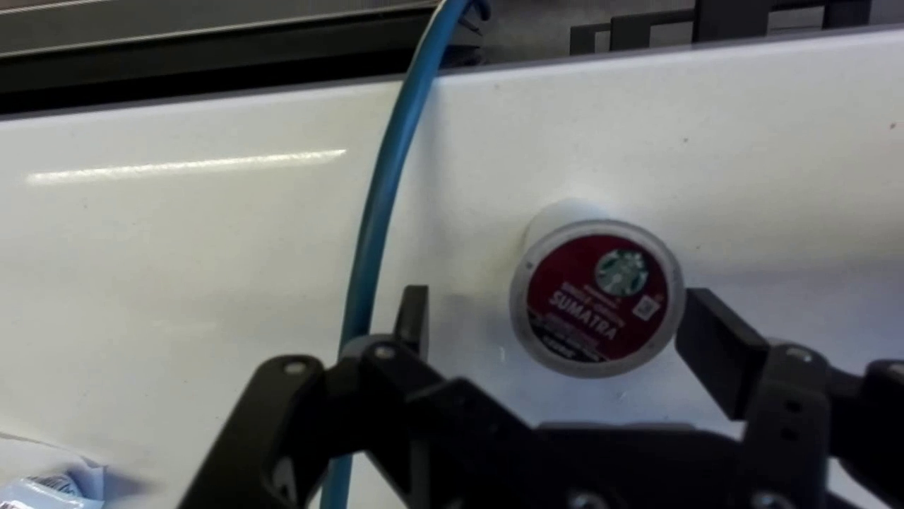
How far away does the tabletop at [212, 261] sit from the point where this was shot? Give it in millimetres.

About 199 millimetres.

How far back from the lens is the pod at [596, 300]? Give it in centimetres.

About 14.7 centimetres.

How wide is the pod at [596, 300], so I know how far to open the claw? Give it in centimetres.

About 4.9 centimetres.

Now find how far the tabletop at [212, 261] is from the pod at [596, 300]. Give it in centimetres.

About 14.4 centimetres.

